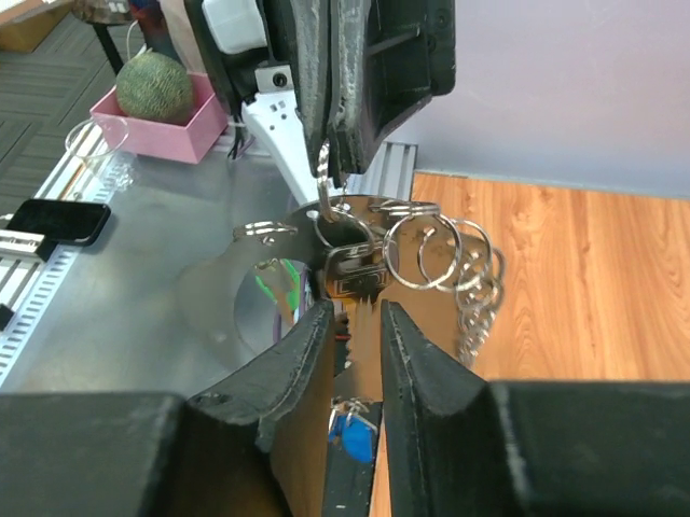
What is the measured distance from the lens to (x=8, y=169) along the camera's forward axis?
2.00 metres

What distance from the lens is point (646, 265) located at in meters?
0.63

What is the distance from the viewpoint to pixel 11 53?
2.50m

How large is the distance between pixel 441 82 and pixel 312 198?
33.3 centimetres

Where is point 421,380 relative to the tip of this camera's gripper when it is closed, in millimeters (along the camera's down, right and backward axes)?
(5, 15, 68)

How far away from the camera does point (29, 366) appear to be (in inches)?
23.39

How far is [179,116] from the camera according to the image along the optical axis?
2.484ft

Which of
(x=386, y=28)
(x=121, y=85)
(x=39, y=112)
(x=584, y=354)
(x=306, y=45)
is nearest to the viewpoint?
(x=306, y=45)

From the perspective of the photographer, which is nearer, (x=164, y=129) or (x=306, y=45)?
(x=306, y=45)

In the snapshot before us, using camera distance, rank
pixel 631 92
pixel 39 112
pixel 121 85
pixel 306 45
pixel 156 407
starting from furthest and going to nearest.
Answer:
pixel 39 112, pixel 121 85, pixel 631 92, pixel 306 45, pixel 156 407

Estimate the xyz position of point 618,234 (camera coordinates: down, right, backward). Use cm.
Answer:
(-3.6, 40.0, -66.0)

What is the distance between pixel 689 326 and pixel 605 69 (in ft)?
1.16

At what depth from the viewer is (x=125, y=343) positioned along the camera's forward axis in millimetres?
605

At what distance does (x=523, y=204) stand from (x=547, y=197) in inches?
1.61

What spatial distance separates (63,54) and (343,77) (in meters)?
2.97

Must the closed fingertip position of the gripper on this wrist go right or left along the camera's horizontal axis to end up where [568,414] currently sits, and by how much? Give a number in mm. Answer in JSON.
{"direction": "right", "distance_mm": 17}

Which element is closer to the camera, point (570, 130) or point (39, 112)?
point (570, 130)

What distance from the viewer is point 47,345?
1.998ft

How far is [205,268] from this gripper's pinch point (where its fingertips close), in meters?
0.55

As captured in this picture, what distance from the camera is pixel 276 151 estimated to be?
1.664ft

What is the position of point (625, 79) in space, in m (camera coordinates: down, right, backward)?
(-0.240, 0.376, -0.601)

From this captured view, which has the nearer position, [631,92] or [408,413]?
[408,413]

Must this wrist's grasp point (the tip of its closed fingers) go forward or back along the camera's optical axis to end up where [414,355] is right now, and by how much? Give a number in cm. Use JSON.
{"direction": "back", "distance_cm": 5.4}

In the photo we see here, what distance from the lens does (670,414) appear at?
0.105ft

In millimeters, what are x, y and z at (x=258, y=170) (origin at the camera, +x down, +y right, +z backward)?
(-144, -141, -762)

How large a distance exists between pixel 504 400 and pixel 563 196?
751 mm

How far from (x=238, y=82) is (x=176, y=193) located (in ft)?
0.99
